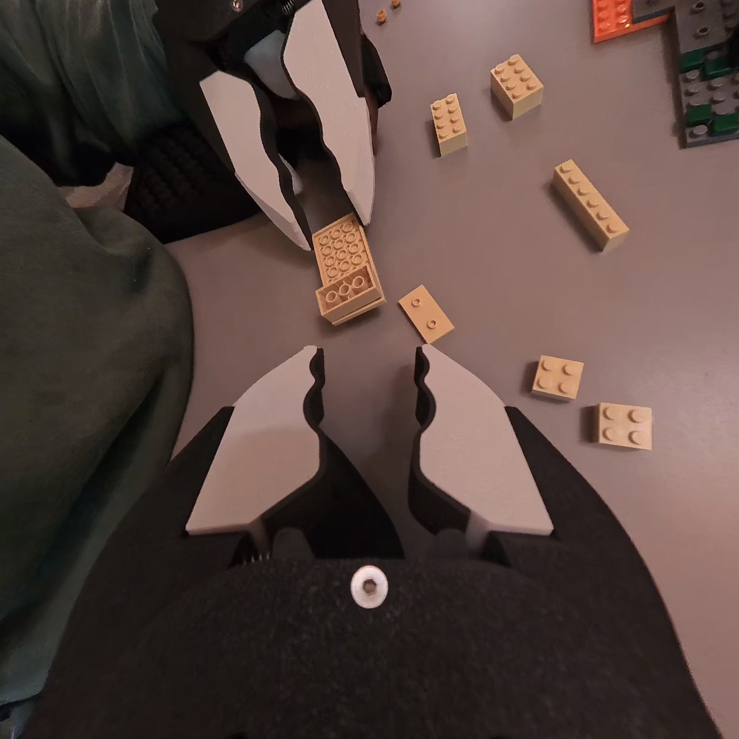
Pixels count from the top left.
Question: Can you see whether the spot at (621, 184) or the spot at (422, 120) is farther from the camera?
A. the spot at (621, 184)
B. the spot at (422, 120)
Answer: B

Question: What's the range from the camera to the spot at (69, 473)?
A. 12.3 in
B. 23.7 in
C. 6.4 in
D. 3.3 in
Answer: C

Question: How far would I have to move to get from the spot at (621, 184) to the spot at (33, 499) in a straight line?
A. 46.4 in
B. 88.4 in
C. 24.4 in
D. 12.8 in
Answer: D

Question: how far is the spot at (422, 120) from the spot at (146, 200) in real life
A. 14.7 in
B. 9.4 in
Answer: B

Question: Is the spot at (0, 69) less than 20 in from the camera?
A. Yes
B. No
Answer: A

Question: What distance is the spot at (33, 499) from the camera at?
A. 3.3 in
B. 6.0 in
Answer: B

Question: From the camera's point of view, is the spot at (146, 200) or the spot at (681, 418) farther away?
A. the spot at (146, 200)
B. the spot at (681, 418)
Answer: A

